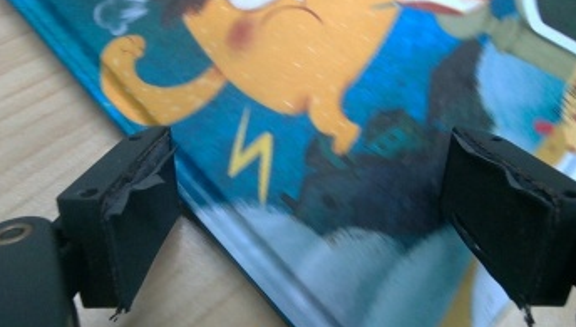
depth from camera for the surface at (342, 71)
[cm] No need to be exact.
12
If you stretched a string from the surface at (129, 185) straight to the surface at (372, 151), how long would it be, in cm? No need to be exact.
7
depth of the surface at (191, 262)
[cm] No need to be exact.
10
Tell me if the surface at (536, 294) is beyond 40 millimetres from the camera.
Yes
